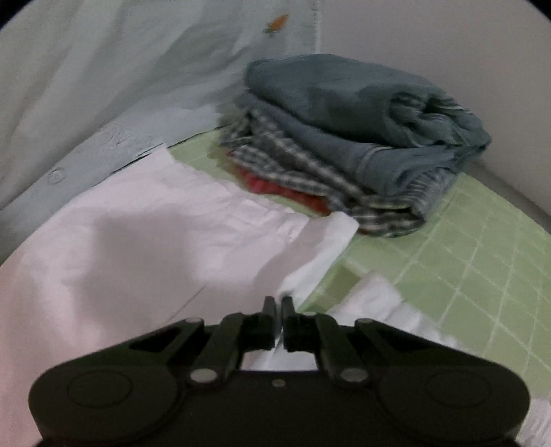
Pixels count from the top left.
Input: Compare the spot at pixel (x=184, y=74) with the spot at pixel (x=472, y=297): which one is closer to the camera? Use a full sentence.
Output: Depth-wise, of the spot at pixel (x=184, y=74) and the spot at pixel (x=472, y=297), the nearer is the spot at pixel (x=472, y=297).
Input: Estimate the depth separation of the spot at pixel (x=196, y=117) relative to the mat @ (x=482, y=268). Use a full sentence.
Output: The front-to-back separation from the mat @ (x=482, y=268) back to the spot at pixel (x=196, y=117) is 0.117 m.
Input: For the spot at pixel (x=393, y=63) and the spot at pixel (x=260, y=381), how much farther from the camera is the first? Use a full sentence.
Output: The spot at pixel (x=393, y=63) sits deeper in the scene than the spot at pixel (x=260, y=381), by 0.250 m.
Input: Range to the spot at pixel (x=373, y=55)? Use a full sentence.
Output: The camera is separated from the spot at pixel (x=373, y=55) by 0.318 m.
Input: How far away does the spot at pixel (x=302, y=109) sit from the point where this was shot? Use a full sentence.
Output: The estimated depth of the spot at pixel (x=302, y=109) from the camera is 0.209 m.
Input: Estimate the distance that separates the mat @ (x=482, y=268) and the spot at pixel (x=302, y=109). Use a full sentence.
Output: The vector from the mat @ (x=482, y=268) to the spot at pixel (x=302, y=109) has a length of 0.231 m.
